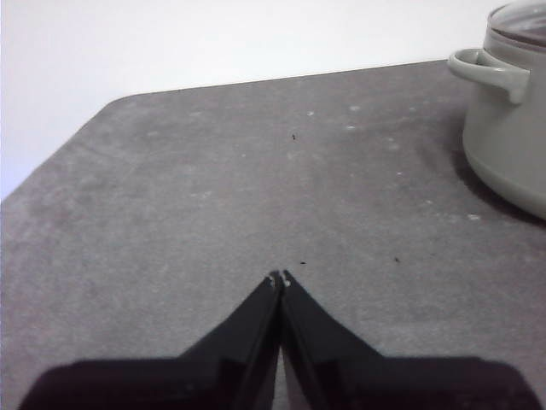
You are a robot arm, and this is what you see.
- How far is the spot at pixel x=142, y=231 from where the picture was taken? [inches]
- Roughly 14.9 in.
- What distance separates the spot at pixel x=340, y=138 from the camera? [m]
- Roughly 0.496 m.
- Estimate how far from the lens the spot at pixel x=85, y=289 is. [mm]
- Roughly 320 mm.
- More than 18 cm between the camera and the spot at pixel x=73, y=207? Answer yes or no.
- Yes.
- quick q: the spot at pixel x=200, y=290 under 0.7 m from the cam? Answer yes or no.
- Yes.
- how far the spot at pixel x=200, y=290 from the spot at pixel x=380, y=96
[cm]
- Roughly 43.3 cm.
